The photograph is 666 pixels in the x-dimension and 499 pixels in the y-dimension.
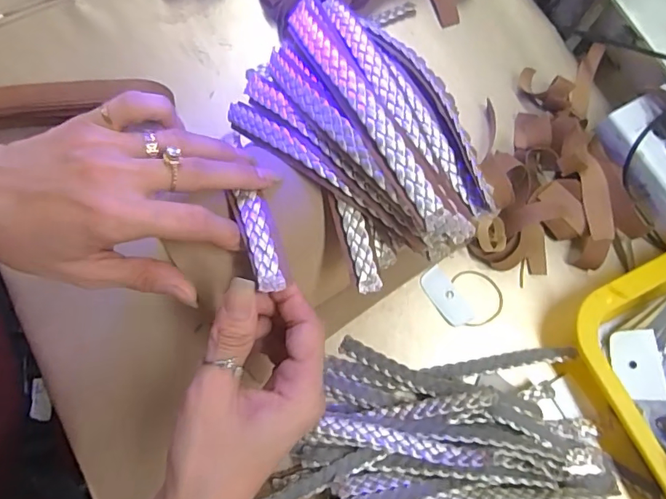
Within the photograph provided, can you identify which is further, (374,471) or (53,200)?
(374,471)

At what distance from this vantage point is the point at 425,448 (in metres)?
0.310

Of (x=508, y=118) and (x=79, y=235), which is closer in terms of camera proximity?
(x=79, y=235)

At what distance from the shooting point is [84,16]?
17.76 inches

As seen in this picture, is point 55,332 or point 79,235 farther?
point 55,332

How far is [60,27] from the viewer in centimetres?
44.8

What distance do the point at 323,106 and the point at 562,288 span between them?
25.5 centimetres

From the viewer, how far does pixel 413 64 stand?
0.953 ft

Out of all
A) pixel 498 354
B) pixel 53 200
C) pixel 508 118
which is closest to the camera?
pixel 53 200

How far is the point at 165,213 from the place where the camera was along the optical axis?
0.768 feet

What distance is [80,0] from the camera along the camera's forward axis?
1.481 feet

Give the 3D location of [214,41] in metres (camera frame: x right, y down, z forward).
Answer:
(-0.109, -0.191, 0.442)

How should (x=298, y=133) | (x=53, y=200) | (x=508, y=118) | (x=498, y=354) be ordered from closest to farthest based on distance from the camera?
(x=53, y=200), (x=298, y=133), (x=498, y=354), (x=508, y=118)

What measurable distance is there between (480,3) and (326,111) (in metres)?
0.291

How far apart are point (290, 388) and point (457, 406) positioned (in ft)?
0.472

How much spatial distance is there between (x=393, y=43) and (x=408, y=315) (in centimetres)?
20.1

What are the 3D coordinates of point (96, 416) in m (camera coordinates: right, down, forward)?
(-0.180, 0.128, 0.371)

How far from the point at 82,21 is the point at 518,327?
47.4 centimetres

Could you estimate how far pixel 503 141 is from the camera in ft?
1.410

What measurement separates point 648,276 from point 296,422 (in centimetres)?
28.8

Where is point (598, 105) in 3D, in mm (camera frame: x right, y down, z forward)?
(247, -134, 434)

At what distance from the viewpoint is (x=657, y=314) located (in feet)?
1.174

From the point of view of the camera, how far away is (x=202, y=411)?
0.224m
